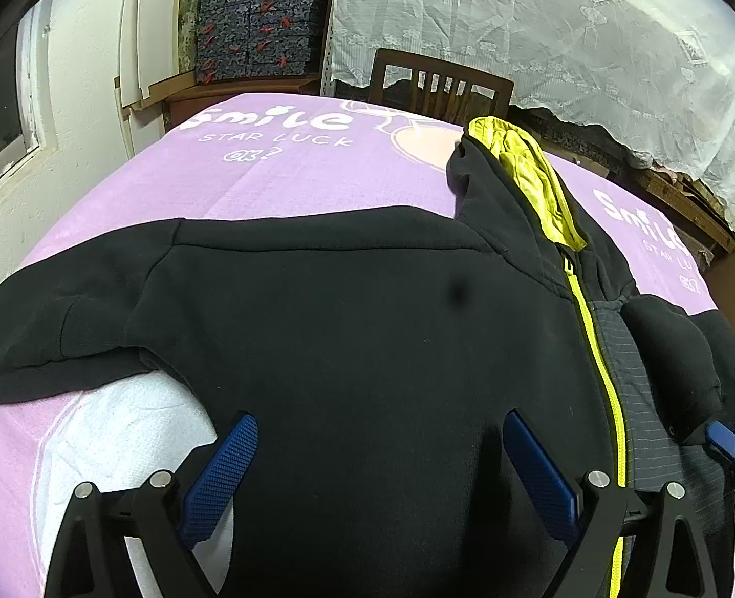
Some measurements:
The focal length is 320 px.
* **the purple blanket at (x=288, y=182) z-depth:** 25.2 centimeters
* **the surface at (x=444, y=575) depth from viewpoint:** 8.0 centimeters
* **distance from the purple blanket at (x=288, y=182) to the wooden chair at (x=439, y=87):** 63.7 centimeters
